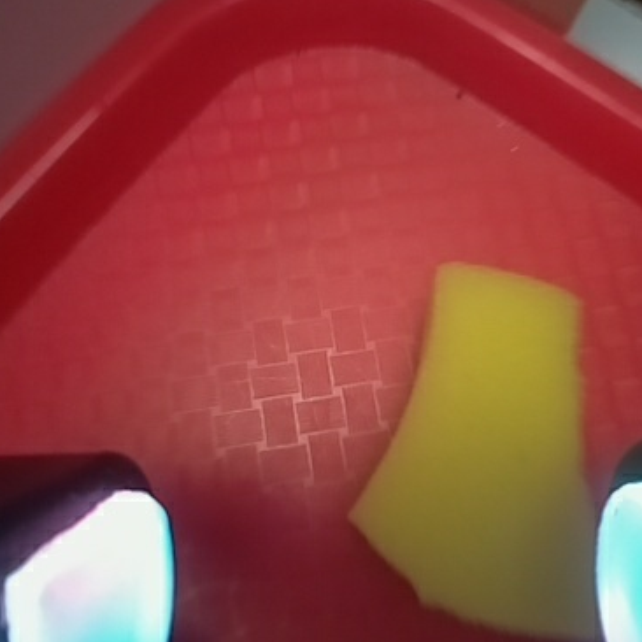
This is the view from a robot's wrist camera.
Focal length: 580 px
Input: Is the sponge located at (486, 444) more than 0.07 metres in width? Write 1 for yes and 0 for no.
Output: 0
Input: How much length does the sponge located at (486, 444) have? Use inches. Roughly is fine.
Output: 2 inches
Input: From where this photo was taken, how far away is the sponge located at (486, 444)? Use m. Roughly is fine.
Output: 0.09 metres
